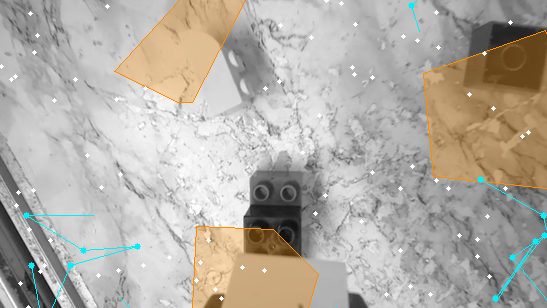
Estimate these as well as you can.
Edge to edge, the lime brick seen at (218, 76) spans 2.6cm.
